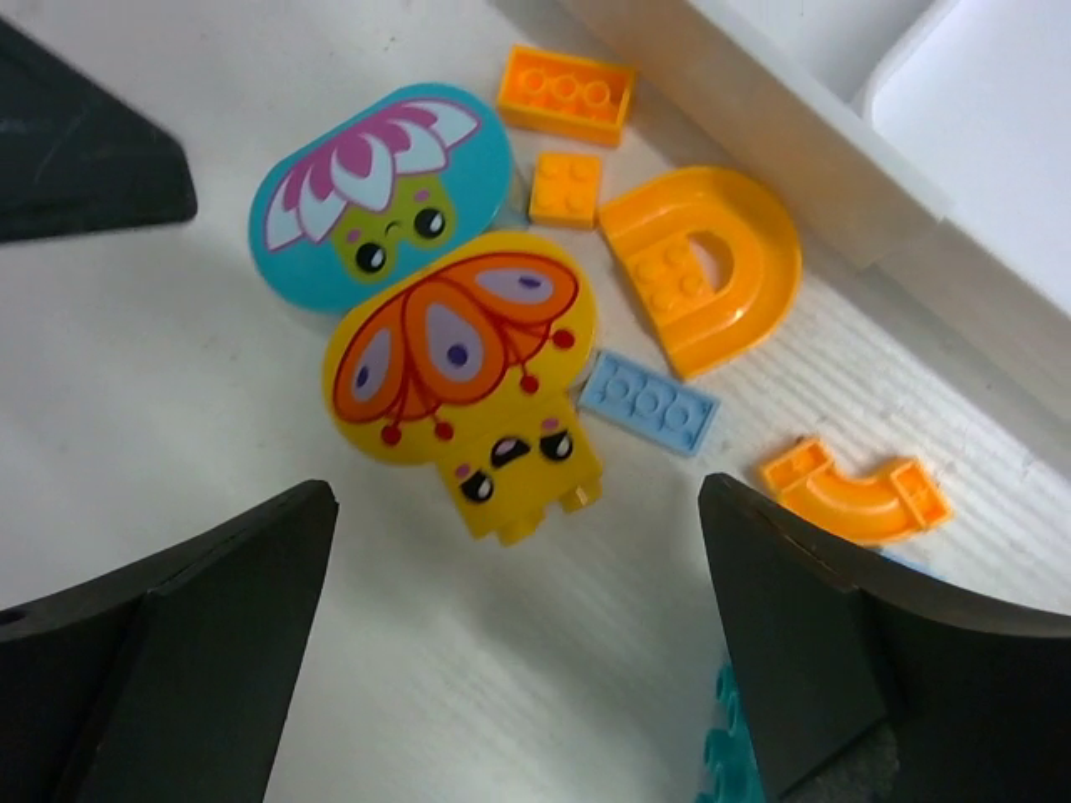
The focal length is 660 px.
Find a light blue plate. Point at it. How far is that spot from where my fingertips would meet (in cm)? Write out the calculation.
Where the fingertips would meet: at (515, 491), depth ≈ 14.9 cm
Light blue plate: at (650, 404), depth ≈ 16.4 cm
Forward = object depth - fingertip depth = 16.4 - 14.9 = 1.5 cm
Right of the fingertips ≈ 3.3 cm
Down from the fingertips ≈ -2.0 cm
Straight-line distance = √(forward² + right² + down²) = √(1.5² + 3.3² + (-2.0)²) = 4.1 cm
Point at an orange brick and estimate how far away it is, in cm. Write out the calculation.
Pixel: (566, 92)
Edges: (502, 81), (628, 109)
Size in the image = √((628 - 502)² + (109 - 81)²) = 129 px
True size ≈ 3.2 cm
Distance from the camera = focal length × true size / size in the image = 660 × 3.2 / 129 = 16.4 cm
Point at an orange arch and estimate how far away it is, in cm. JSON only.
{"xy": [703, 268], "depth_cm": 16.1}
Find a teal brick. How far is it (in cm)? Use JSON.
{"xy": [737, 762], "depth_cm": 15.4}
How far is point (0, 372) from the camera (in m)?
0.19
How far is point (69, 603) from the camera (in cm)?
8.2
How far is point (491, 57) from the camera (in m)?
0.17
